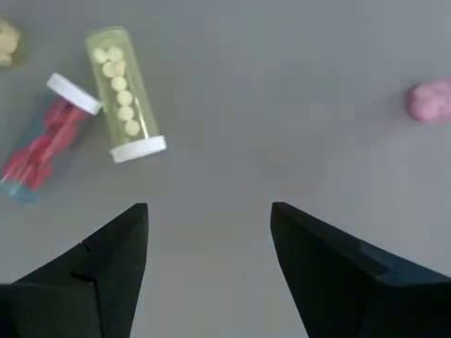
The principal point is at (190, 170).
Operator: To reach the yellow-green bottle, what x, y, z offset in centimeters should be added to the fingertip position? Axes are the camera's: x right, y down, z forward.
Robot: [-4.3, -5.5, 4.6]
